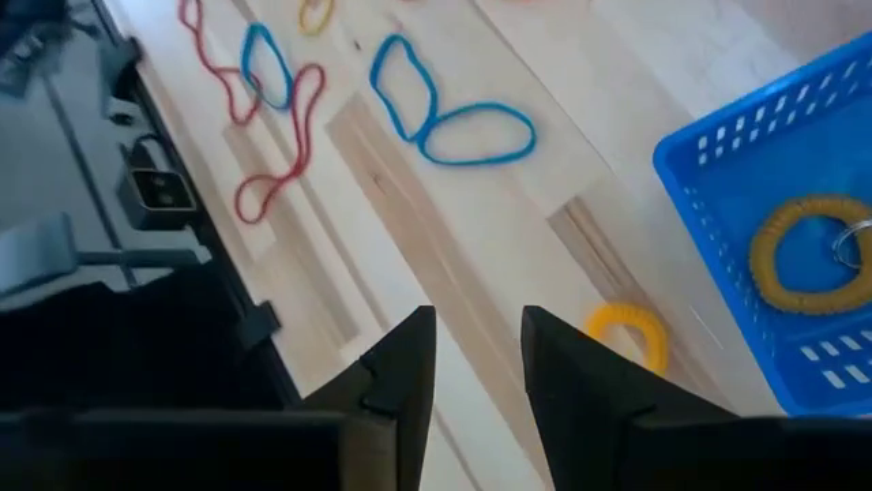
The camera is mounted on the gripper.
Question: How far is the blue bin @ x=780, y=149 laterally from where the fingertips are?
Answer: Right: 14.3 centimetres.

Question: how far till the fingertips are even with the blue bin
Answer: 10.5 centimetres.

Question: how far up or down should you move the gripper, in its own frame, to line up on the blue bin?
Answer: Up: 2.8 centimetres.

